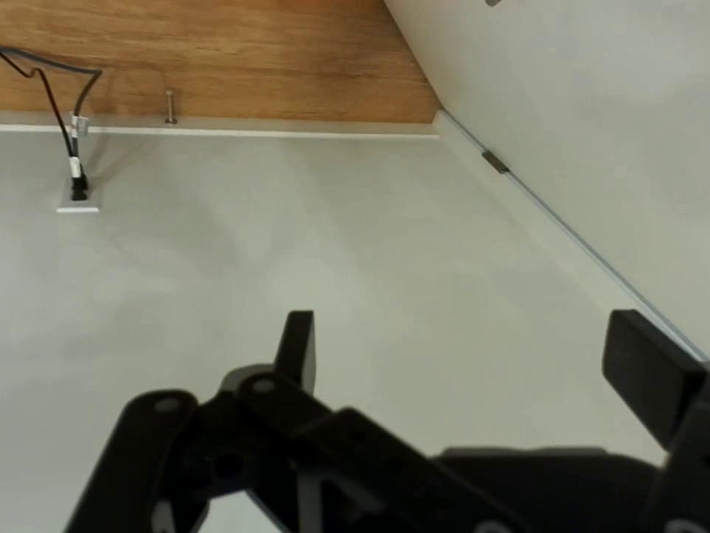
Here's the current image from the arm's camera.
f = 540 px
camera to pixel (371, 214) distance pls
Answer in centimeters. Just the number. 106.7
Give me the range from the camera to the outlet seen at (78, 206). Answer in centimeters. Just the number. 97.5
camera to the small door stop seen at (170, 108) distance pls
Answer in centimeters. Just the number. 128.3
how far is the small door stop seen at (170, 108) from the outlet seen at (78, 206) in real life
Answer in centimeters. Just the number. 41.2
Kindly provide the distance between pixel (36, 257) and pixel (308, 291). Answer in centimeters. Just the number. 42.9
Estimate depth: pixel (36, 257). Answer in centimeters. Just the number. 85.4
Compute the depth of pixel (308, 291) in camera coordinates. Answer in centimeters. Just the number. 85.9
